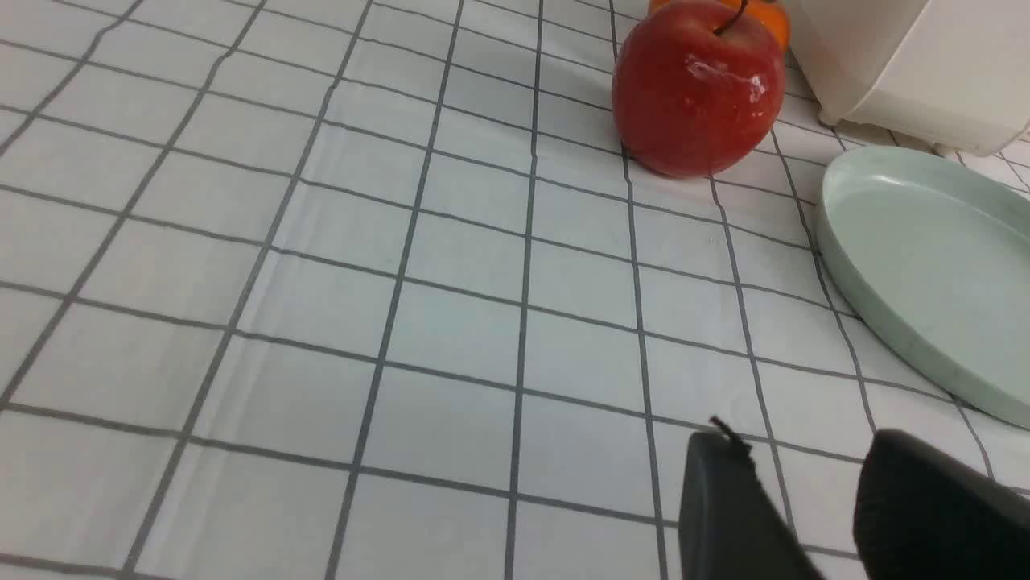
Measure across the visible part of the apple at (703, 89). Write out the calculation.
True size ≈ 7.6 cm
Edges: (612, 89), (784, 89)
Size in the image = 784 - 612 = 172 px
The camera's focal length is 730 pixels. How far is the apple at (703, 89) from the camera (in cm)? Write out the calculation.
Distance = focal length · true size / size in the image = 730 · 7.6 / 172 = 32.3 cm
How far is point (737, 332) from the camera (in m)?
0.29
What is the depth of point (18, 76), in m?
0.28
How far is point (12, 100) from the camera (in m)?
0.27
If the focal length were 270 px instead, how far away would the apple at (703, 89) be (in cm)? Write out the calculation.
Distance = focal length · true size / size in the image = 270 · 7.6 / 172 = 11.9 cm
